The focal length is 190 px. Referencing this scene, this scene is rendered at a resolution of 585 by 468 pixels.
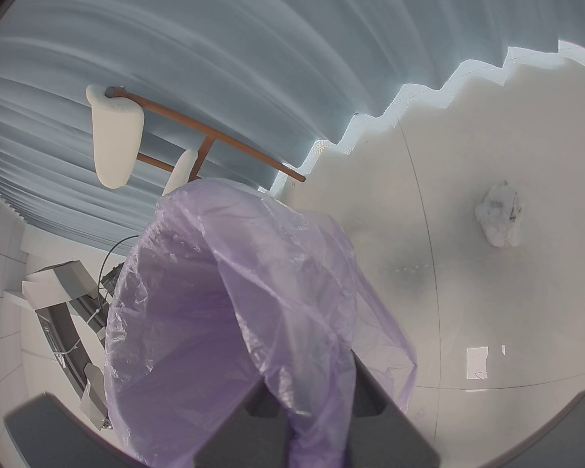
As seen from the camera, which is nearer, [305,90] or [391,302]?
[391,302]

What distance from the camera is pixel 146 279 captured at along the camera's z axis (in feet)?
0.519

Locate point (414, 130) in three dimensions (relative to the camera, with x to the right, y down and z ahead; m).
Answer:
(0.343, -0.306, 0.455)

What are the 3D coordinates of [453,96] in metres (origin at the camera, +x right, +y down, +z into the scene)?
(0.446, -0.407, 0.375)

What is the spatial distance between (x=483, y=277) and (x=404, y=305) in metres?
0.177

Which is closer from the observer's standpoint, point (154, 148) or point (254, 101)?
point (254, 101)

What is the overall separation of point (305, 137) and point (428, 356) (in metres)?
0.808

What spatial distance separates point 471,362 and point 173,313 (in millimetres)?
480

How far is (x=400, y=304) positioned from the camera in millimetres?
372

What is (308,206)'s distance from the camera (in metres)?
0.715

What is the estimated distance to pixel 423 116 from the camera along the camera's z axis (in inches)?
17.38

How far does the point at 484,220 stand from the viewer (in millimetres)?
258

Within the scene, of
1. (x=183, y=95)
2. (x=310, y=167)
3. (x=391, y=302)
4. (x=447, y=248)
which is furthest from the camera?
(x=310, y=167)

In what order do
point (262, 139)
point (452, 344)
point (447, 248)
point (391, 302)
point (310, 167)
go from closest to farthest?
point (452, 344) → point (447, 248) → point (391, 302) → point (262, 139) → point (310, 167)

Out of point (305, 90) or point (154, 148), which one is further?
point (154, 148)

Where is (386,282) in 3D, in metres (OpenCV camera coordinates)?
(0.219, 0.114, 0.414)

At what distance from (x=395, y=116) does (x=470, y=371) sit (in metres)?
0.707

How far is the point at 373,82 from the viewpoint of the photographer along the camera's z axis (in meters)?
0.442

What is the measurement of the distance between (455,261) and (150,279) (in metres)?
0.485

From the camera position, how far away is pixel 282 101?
0.512m

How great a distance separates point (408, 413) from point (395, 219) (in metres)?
0.458

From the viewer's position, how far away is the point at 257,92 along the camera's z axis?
573 millimetres

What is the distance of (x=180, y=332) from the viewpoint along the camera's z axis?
17.4 centimetres
